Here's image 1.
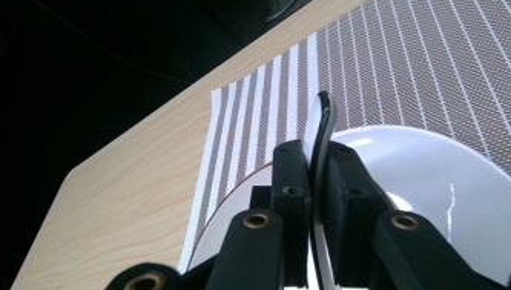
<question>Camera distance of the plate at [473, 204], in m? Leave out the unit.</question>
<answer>0.146</answer>
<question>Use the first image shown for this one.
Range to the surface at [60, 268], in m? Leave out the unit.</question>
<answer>0.499</answer>
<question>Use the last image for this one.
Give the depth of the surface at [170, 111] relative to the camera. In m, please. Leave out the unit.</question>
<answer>0.497</answer>
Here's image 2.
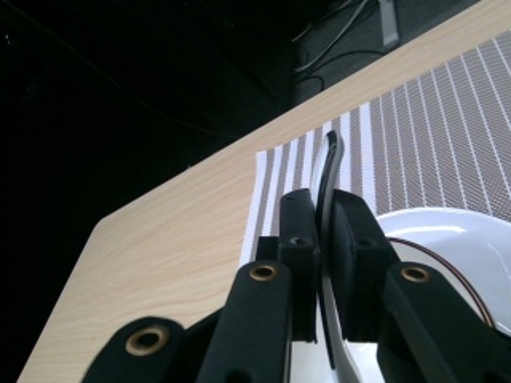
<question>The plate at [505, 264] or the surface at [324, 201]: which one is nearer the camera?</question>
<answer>surface at [324, 201]</answer>
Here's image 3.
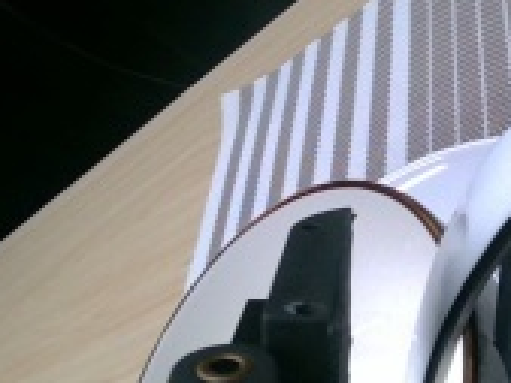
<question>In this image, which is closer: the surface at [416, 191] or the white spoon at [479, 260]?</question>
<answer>white spoon at [479, 260]</answer>
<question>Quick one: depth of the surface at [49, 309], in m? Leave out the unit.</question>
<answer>0.515</answer>
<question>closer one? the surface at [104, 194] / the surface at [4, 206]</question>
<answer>surface at [104, 194]</answer>
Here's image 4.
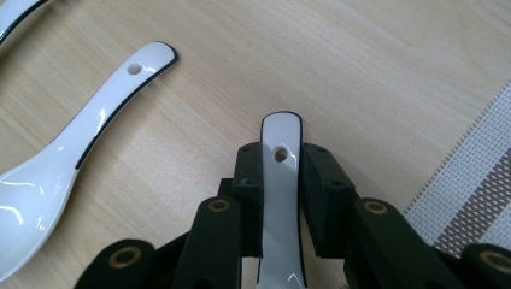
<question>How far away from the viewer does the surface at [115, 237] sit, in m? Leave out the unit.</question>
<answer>0.118</answer>
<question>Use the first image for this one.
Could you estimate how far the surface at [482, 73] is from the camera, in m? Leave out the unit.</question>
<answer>0.188</answer>
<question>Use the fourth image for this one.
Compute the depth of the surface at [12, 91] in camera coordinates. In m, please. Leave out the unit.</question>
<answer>0.136</answer>
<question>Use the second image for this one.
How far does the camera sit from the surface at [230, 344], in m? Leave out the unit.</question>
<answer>0.052</answer>
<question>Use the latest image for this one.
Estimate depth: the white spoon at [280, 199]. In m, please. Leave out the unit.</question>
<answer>0.087</answer>
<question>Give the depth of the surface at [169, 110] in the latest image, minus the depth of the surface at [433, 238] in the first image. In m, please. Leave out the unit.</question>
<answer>0.063</answer>
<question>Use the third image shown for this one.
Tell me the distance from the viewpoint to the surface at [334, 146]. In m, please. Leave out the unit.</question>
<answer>0.312</answer>
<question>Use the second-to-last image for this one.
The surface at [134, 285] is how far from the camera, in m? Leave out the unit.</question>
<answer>0.410</answer>
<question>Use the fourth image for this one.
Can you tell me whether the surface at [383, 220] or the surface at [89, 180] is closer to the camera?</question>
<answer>surface at [383, 220]</answer>
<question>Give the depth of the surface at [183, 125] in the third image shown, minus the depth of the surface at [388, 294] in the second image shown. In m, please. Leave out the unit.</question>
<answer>0.418</answer>
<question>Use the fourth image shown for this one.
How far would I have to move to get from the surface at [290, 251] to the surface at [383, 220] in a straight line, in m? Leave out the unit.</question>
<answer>0.035</answer>
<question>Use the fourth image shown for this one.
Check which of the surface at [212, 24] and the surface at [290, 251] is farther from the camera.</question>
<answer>surface at [212, 24]</answer>
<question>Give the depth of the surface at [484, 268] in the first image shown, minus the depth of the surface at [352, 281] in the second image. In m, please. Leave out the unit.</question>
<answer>0.062</answer>
